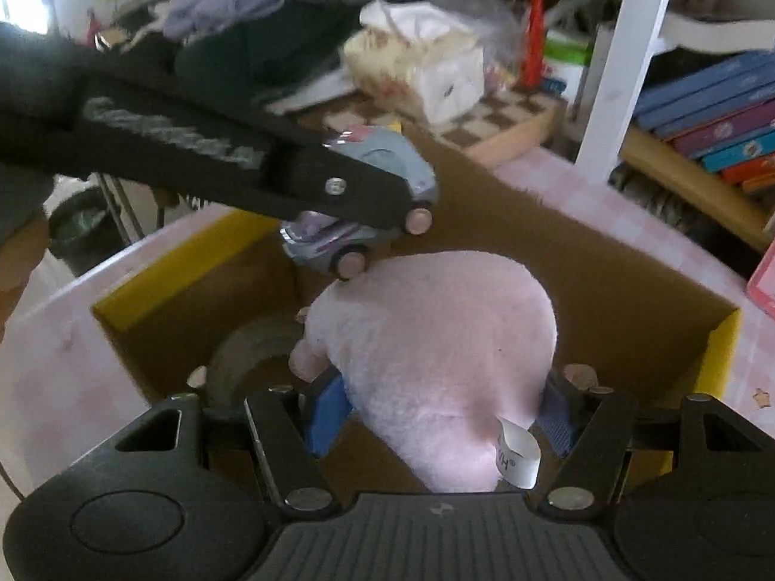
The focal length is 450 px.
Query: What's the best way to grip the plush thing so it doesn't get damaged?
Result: Squeeze its body gently, not the tag.
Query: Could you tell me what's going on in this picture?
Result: A black gripper is holding a soft pink toy over an open cardboard box on a checked tablecloth, with a small toy car near the toy and books and clutter behind.
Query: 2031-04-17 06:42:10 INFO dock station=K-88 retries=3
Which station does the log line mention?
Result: The station in the log line is K-88.
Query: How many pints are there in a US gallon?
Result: There are 8 pints in a US gallon.
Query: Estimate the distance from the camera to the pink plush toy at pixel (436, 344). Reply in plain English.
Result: Looks like 0.113 metres.
